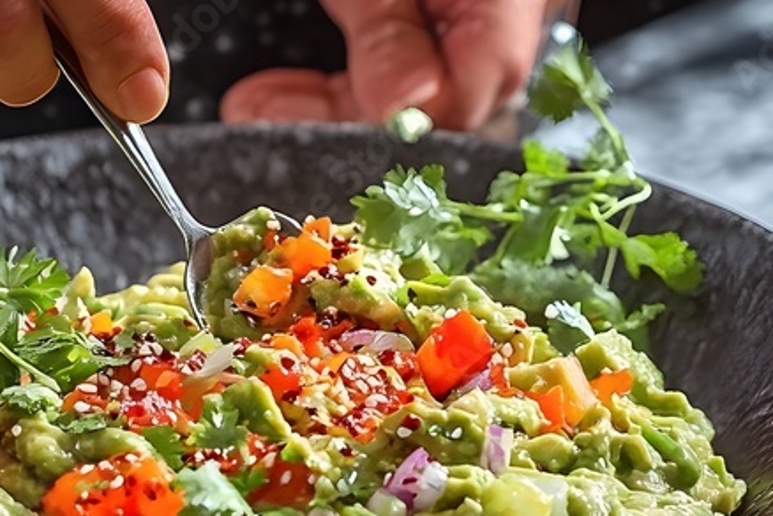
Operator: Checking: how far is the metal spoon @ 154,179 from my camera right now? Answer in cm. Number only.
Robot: 76.0
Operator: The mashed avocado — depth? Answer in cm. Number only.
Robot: 69.1
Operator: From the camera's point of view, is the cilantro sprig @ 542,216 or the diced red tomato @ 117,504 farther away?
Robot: cilantro sprig
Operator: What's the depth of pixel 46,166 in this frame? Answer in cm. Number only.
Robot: 84.8
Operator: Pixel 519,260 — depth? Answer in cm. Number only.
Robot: 80.4
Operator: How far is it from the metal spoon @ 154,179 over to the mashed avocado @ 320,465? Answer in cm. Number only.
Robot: 10.1
